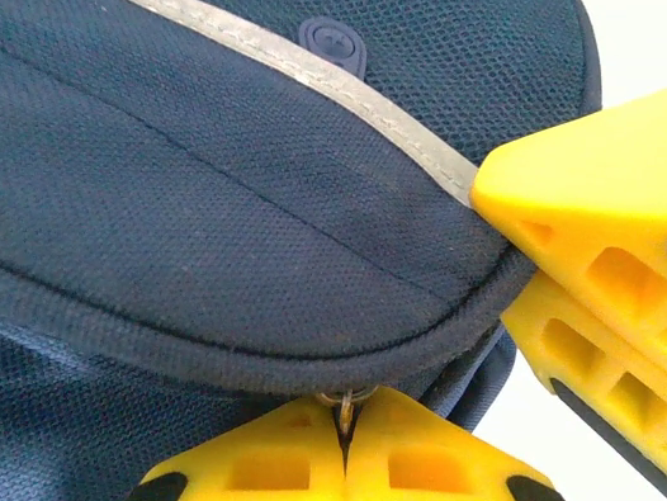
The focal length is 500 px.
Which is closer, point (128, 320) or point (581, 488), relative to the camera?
point (128, 320)

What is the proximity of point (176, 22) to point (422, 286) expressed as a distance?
2.57 inches

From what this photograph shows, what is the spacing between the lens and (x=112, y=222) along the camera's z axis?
0.247 feet

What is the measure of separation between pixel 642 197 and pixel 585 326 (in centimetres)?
2.5

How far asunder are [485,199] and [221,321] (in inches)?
1.85

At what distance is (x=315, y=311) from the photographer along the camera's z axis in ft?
0.262

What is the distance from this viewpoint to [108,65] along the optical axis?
0.085 m

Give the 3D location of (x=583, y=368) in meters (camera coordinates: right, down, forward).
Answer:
(0.044, 0.021, 0.085)

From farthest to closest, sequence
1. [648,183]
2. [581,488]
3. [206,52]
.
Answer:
1. [581,488]
2. [206,52]
3. [648,183]

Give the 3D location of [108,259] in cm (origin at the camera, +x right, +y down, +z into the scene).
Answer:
(-3.3, 0.1, 7.3)

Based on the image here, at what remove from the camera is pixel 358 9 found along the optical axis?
0.334ft

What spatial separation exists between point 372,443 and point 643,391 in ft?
0.153

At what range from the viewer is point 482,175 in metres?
0.088

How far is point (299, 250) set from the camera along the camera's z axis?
8.3cm

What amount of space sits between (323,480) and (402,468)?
14 millimetres

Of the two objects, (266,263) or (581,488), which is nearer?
(266,263)

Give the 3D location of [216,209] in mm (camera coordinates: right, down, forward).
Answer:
(-19, -7, 81)

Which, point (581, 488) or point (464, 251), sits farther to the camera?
point (581, 488)

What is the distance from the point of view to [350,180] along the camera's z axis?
0.086m

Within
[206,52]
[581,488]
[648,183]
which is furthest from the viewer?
[581,488]

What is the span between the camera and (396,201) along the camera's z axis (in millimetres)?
86

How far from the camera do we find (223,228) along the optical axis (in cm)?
8.0

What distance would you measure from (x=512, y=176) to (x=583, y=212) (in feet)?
0.052
